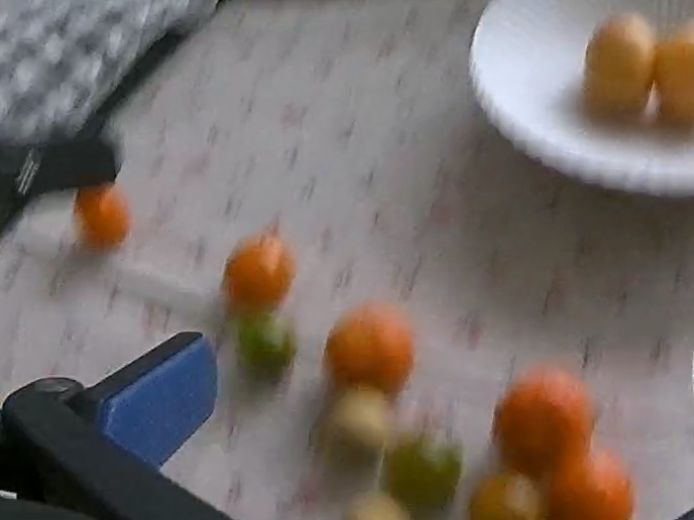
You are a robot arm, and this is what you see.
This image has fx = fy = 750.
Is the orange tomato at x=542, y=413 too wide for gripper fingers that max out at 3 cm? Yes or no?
yes
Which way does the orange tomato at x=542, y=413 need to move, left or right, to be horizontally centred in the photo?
left
